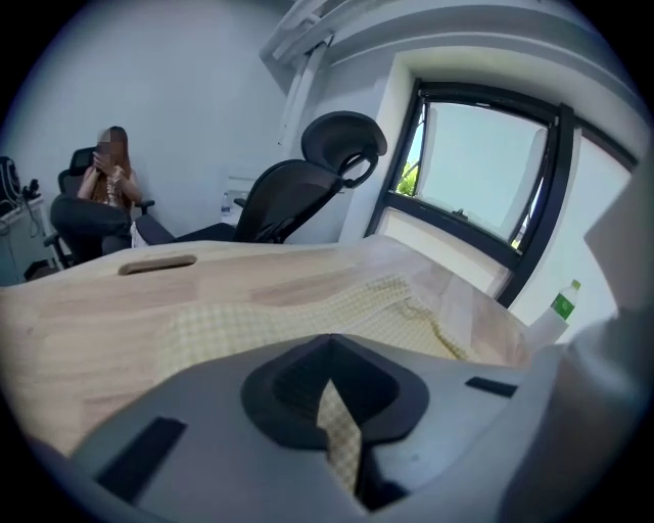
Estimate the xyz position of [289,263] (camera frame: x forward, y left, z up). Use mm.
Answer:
(237, 58, -6)

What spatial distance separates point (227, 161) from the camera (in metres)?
1.042

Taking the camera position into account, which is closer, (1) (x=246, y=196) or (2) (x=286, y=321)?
(2) (x=286, y=321)

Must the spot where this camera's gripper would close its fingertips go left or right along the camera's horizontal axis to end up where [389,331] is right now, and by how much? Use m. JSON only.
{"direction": "right", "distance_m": 0.064}

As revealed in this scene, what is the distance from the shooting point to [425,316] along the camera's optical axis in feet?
0.615

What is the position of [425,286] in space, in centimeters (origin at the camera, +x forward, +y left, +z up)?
(28.4, -20.4, -5.7)

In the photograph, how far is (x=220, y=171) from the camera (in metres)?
1.043

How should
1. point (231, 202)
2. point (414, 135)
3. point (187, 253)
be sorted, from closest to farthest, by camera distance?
point (187, 253) → point (414, 135) → point (231, 202)

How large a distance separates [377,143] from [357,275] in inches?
12.35

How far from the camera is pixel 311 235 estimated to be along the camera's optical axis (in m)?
1.113

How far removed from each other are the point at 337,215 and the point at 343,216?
0.048 metres

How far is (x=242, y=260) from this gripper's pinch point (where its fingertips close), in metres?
0.171

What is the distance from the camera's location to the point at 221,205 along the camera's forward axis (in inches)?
42.87

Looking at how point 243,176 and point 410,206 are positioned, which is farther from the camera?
point 243,176

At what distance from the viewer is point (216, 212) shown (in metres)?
1.178

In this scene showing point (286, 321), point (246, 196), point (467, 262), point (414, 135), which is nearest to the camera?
point (286, 321)

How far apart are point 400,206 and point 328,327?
95.0 centimetres

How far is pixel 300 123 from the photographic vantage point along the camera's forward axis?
0.941 m

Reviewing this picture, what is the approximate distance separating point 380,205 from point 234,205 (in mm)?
1153

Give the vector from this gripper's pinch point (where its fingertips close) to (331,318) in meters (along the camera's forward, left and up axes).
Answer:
(0.050, 0.003, -0.010)

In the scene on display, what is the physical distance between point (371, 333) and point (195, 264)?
0.781 ft

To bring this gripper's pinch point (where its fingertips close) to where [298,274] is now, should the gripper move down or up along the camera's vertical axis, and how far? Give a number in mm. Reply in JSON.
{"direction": "up", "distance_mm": 32}

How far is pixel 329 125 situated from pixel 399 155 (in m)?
0.811

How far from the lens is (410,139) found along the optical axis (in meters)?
0.754

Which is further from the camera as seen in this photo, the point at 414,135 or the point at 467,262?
the point at 414,135

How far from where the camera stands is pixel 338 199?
86.9 centimetres

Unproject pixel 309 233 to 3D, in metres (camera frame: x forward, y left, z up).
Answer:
(1.126, 0.131, 0.193)
